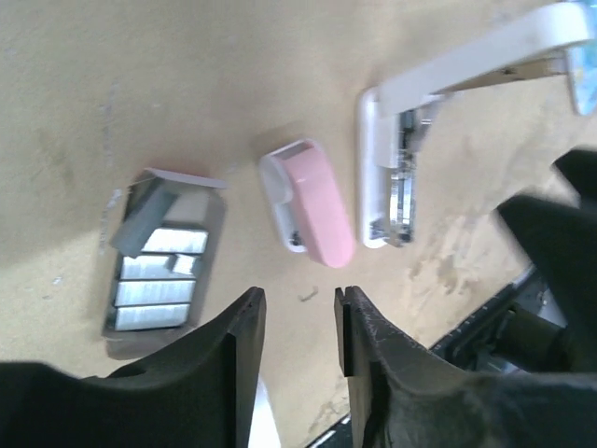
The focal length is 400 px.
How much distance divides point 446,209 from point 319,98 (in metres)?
0.165

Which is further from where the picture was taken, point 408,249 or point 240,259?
point 408,249

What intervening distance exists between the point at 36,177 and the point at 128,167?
0.033 metres

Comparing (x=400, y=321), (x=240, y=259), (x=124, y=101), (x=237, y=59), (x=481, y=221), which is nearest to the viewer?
(x=124, y=101)

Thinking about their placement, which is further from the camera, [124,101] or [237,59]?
[237,59]

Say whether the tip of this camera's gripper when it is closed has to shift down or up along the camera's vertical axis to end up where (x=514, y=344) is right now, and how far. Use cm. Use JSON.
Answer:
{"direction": "down", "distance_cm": 10.6}

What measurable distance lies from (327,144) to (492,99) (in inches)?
6.90

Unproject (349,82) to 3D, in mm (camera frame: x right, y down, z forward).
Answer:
(30, -81, 229)

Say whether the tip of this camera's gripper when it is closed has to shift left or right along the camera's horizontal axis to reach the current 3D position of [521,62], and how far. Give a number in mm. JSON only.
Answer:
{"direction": "right", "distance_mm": 87}

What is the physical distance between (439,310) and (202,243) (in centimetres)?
26.4

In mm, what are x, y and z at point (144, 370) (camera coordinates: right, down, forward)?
(-28, 27, 74)

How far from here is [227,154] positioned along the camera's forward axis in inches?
7.89

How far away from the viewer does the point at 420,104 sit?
19.9 cm

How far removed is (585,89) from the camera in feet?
1.341

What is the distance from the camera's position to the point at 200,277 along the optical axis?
8.09 inches

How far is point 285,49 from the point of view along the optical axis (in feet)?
0.657

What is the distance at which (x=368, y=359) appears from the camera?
0.082 m

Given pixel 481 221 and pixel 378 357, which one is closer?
pixel 378 357

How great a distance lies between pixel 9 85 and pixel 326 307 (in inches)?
8.20

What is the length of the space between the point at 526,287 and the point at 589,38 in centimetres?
38.8

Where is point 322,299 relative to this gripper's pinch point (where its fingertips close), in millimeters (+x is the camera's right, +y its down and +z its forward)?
(13, 25, 126)

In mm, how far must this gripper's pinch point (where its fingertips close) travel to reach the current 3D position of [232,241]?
82

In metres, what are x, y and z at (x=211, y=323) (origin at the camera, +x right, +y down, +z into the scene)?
(-0.022, 0.026, 0.105)

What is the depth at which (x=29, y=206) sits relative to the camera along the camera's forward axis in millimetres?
160

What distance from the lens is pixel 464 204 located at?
34.4cm

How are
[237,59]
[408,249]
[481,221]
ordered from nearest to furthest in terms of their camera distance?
[237,59] → [408,249] → [481,221]

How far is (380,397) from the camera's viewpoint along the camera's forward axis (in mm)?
67
